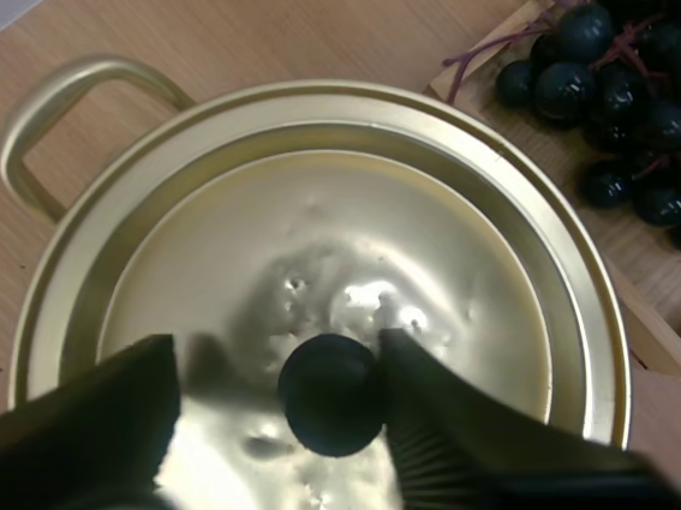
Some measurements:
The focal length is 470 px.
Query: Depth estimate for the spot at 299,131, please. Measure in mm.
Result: 134 millimeters.
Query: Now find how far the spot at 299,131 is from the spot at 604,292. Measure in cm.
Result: 10.0 centimeters.
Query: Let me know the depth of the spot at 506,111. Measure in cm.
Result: 20.9 centimeters.
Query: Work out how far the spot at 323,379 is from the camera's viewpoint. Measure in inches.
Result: 4.4 inches.
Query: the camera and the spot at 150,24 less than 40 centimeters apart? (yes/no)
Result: Yes.
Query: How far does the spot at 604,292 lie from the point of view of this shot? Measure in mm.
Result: 135 millimeters.
